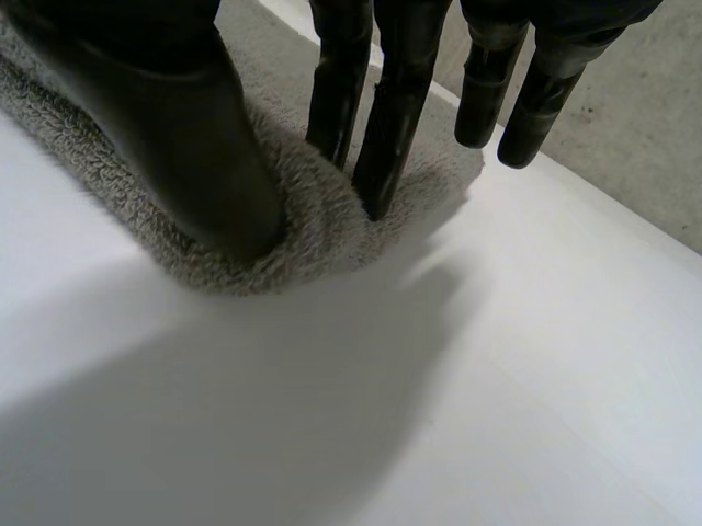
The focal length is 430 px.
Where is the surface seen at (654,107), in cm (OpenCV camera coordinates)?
(39.1, -19.3, 54.4)

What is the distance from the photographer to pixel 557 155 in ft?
2.026

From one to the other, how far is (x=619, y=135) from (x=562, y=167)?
7.8 cm

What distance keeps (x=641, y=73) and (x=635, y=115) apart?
0.050 meters

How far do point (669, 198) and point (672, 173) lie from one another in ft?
0.107

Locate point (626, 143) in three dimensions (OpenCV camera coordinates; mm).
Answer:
(372, -155, 569)

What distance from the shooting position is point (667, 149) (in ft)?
1.795

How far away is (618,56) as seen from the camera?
550 mm

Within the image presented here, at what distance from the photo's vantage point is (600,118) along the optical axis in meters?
0.578

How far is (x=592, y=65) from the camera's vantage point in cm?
56.7

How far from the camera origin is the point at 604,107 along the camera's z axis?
57.3 centimetres

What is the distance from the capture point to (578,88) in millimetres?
584

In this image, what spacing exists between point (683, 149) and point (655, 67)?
0.357 feet

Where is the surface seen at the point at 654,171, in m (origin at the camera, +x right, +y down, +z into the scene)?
(0.403, -0.115, 0.561)

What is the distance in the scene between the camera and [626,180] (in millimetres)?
580

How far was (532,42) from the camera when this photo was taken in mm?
597

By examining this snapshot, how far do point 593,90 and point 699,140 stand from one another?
0.139 m

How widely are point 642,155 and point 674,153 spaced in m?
0.034
